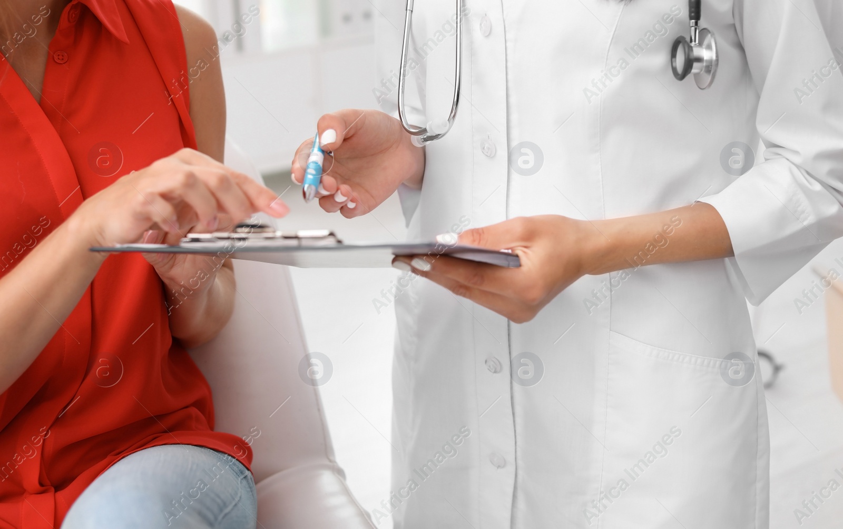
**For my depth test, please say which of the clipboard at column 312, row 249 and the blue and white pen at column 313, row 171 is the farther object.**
the blue and white pen

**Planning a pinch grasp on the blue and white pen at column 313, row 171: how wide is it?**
1.3 centimetres

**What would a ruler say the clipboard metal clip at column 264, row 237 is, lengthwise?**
10.8 centimetres

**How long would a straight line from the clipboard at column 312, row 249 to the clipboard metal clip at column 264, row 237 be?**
5.0 centimetres

